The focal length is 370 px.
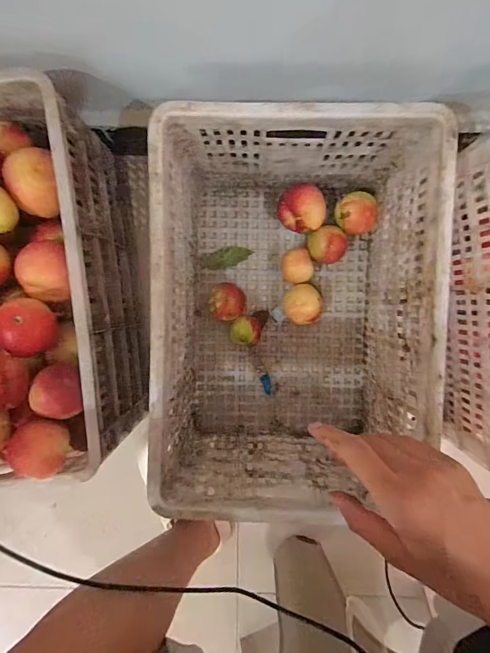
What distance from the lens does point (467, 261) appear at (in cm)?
53.8

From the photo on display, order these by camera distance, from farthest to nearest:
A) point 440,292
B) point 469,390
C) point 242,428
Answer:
point 242,428
point 469,390
point 440,292

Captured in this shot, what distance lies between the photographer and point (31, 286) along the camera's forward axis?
43.4 centimetres

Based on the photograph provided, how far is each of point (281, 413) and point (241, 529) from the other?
0.804 feet

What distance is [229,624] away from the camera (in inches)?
28.86

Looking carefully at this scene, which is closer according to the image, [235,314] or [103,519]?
[235,314]

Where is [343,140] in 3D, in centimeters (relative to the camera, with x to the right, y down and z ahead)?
(12.4, -23.4, 46.8)

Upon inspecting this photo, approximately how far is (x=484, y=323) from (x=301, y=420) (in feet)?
1.09

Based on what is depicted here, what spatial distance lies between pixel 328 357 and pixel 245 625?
0.56 meters

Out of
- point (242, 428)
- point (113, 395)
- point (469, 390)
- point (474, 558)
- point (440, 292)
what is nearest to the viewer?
point (474, 558)

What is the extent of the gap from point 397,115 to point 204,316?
0.42 meters

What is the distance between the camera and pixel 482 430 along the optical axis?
53.5 centimetres

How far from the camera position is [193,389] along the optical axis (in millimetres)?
683

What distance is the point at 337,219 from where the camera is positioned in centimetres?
63.0

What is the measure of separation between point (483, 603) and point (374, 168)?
529 mm

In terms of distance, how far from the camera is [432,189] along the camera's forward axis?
0.43 meters

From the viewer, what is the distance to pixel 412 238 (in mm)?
480

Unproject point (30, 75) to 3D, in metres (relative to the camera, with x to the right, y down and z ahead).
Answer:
(-0.240, -0.281, 0.417)

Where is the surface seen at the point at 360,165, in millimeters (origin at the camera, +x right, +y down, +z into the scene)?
(171, -240, 554)

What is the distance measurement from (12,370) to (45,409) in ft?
0.18

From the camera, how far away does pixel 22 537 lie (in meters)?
0.72

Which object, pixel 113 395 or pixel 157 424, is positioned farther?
pixel 113 395

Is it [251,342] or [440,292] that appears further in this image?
[251,342]
